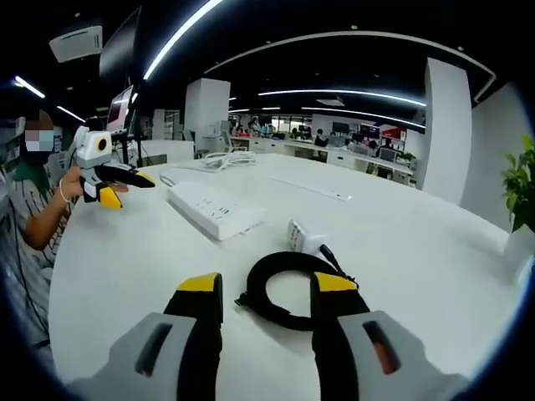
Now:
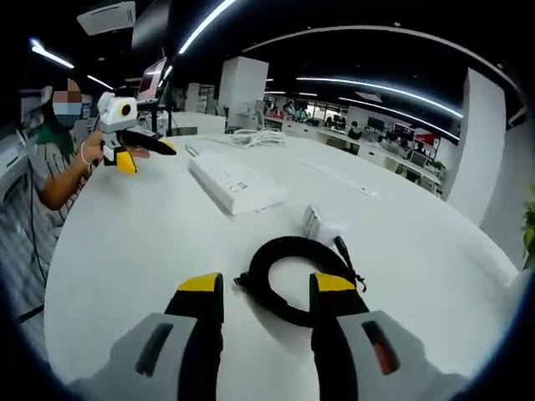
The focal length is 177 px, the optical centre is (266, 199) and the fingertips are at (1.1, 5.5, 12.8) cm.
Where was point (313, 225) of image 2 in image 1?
[298, 238]
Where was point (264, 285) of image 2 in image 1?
[263, 300]
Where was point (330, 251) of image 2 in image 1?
[318, 259]
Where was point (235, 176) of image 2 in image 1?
[215, 202]
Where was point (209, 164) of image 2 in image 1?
[186, 193]
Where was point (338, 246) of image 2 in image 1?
[324, 254]
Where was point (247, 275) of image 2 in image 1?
[245, 294]
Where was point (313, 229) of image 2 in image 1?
[299, 242]
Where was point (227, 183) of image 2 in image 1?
[209, 210]
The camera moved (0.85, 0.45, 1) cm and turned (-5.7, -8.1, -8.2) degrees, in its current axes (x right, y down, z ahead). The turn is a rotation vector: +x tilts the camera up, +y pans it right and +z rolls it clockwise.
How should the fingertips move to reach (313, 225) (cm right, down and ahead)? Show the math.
In image 1: (298, 238)
Lens distortion: small
With the camera's turn undone = (298, 238) rotated by (5.7, 8.1, 8.2) degrees = (319, 227)
Parallax in x = 319 - 313 = 6 px, too small to triangulate
Estimated depth ≈ 18.8 cm
Right of the camera ≈ 5.2 cm
Down from the camera ≈ 2.8 cm
From the fingertips = (right, down, depth) - fingertips = (5.2, 2.8, 18.8) - (1.1, 5.5, 12.8) = (4.1, -2.7, 6.0) cm
Between the fingers? no
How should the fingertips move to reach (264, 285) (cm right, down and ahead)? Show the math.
In image 1: (263, 300)
Lens distortion: too large to triangulate
Estimated depth ≈ 12.5 cm
Right of the camera ≈ -0.2 cm
Down from the camera ≈ 6.6 cm
From the fingertips = (right, down, depth) - fingertips = (-0.2, 6.6, 12.5) - (1.1, 5.5, 12.8) = (-1.3, 1.1, -0.3) cm
Between the fingers? maybe
